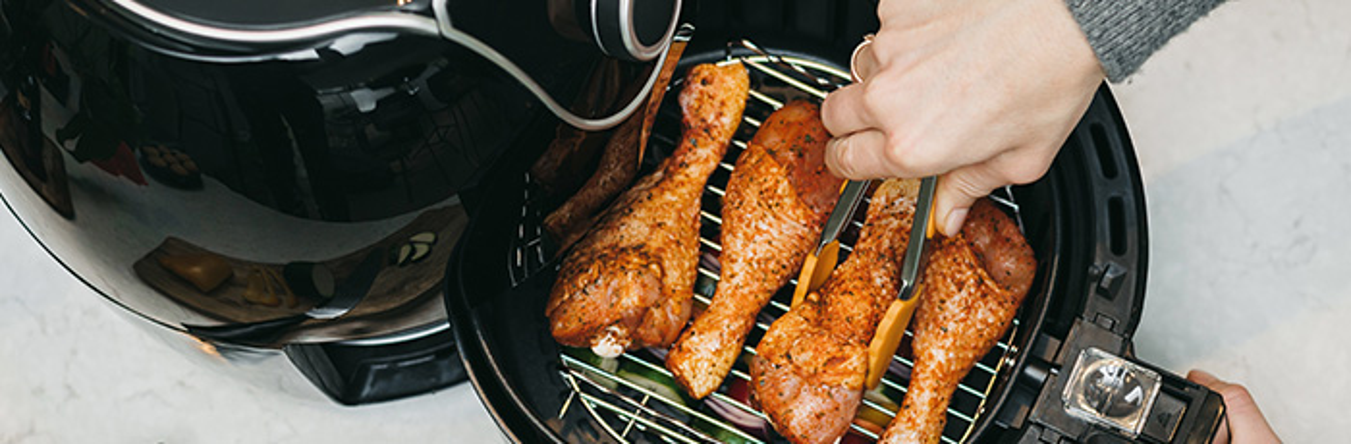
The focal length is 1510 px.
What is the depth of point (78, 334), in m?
0.668
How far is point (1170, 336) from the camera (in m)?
0.640
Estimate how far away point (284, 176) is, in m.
0.445
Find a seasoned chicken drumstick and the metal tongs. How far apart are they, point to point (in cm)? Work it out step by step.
Seasoned chicken drumstick: at (759, 240), depth ~ 57.5 cm
Metal tongs: at (909, 263), depth ~ 54.9 cm
Difference in the image plane ~ 5.4 cm
Depth difference = 57.5 - 54.9 = 2.6 cm
Total distance = sqrt(difference in the image plane**2 + depth difference**2) = sqrt(5.4**2 + 2.6**2) = 6.0 cm
